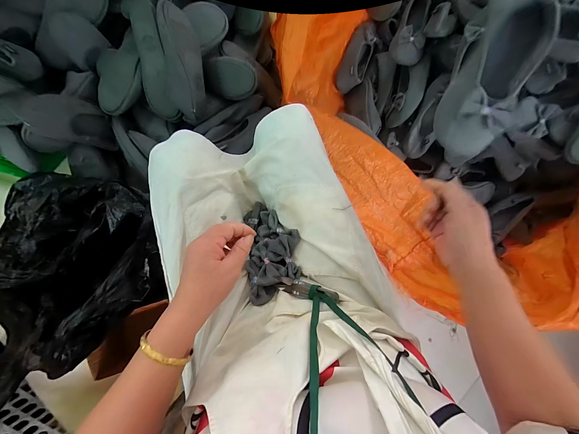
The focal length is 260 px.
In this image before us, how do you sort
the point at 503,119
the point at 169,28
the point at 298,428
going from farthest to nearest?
the point at 169,28 → the point at 503,119 → the point at 298,428

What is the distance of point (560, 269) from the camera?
0.626 m

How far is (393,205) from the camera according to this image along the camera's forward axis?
28.46 inches

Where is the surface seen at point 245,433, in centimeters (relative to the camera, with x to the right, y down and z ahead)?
(-3.2, 15.7, 18.7)

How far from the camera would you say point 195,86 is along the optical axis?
0.631 m

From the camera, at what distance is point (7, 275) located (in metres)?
0.548

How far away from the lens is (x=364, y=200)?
70.7 cm

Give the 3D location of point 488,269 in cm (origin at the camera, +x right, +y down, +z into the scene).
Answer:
(24.7, 6.6, 32.0)

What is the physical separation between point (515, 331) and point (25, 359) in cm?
90.9

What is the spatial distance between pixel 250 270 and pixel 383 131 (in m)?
0.643

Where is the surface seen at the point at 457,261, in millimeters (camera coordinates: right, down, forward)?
(220, 58, 337)

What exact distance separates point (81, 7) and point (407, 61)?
846 millimetres

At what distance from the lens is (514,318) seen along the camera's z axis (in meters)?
0.302

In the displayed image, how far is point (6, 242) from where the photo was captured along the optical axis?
2.078ft

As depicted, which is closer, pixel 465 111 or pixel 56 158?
pixel 465 111

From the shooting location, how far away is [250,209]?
0.490 m

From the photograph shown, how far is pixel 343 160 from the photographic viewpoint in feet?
2.222

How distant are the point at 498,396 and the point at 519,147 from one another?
0.704m

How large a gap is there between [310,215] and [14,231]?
2.502 ft

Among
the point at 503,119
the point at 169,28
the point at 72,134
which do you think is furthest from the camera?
the point at 72,134

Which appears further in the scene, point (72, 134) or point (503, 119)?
point (72, 134)

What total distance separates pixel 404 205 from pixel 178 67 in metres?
0.670

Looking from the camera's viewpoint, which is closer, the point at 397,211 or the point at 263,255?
the point at 263,255
